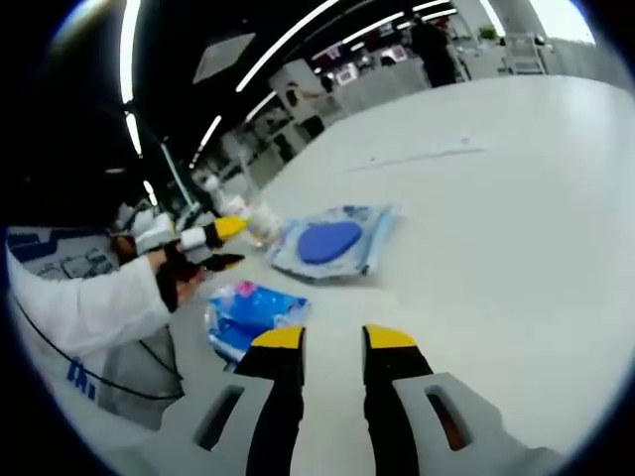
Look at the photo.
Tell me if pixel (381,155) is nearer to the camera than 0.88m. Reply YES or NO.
YES
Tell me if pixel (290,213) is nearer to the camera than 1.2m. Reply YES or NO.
YES
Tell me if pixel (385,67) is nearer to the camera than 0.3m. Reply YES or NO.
NO
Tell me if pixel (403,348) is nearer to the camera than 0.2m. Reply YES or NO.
YES
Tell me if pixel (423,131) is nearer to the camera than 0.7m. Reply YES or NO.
YES
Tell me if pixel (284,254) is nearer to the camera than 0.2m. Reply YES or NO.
NO
